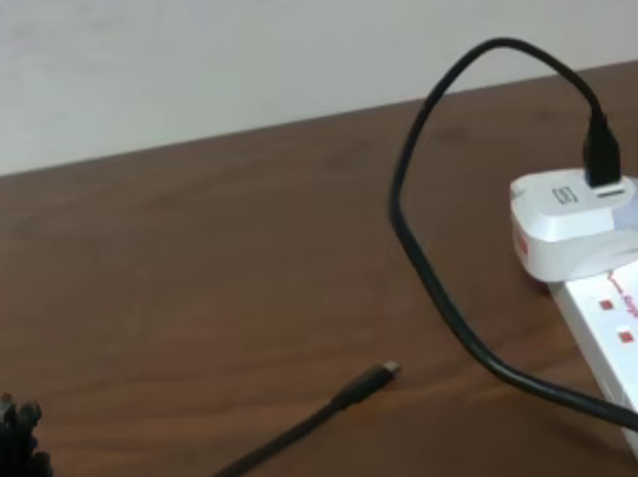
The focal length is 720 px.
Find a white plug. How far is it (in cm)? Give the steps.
Pixel: (584, 229)
Edge pixels: (581, 169), (595, 274)
Span in pixels = sqrt((595 - 581)**2 + (274 - 169)**2) = 106 px
True span ~ 5.3 cm
Distance from the camera = focal length * true span / span in pixels = 720 * 5.3 / 106 = 36.0 cm
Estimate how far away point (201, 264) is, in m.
0.452
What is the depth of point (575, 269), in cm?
33.5
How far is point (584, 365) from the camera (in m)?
0.327
